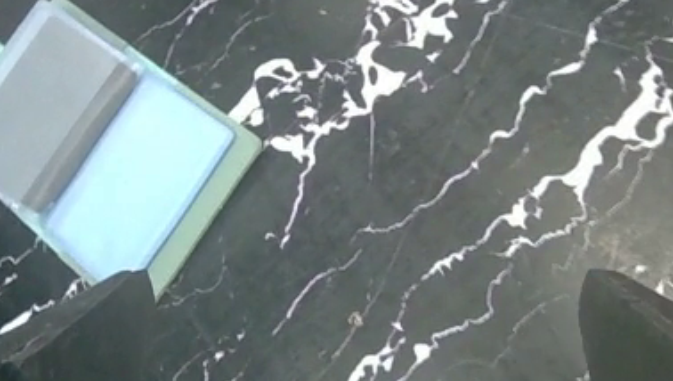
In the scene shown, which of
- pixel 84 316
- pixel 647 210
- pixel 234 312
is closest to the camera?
pixel 84 316

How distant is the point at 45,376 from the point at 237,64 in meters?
0.296

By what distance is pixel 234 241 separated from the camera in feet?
1.185

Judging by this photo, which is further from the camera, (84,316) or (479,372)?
(479,372)

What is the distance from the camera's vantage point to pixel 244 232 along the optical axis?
0.361 m

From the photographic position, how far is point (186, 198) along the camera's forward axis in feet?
1.200

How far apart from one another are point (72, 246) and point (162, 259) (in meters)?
0.051

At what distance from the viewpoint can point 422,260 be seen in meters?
0.330

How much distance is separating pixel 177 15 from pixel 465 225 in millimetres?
187

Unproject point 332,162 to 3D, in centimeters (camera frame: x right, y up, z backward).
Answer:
(-0.2, 1.3, -35.4)

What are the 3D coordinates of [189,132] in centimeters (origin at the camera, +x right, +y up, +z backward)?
(-6.9, 2.8, -37.2)

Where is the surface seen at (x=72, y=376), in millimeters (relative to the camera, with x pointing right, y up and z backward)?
(-36, -25, -107)

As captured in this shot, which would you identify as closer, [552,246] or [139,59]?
[552,246]

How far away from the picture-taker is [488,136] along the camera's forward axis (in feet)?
1.093

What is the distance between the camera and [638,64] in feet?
1.046

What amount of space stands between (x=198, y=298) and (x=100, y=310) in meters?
0.243

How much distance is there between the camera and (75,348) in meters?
0.111

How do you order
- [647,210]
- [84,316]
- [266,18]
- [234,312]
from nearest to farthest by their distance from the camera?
1. [84,316]
2. [647,210]
3. [234,312]
4. [266,18]

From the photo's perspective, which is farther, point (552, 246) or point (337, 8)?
point (337, 8)

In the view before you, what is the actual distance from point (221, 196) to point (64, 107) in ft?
0.315

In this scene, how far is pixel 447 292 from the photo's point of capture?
1.063 ft

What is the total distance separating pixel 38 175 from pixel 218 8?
0.122 meters

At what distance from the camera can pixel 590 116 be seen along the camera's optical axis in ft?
1.052
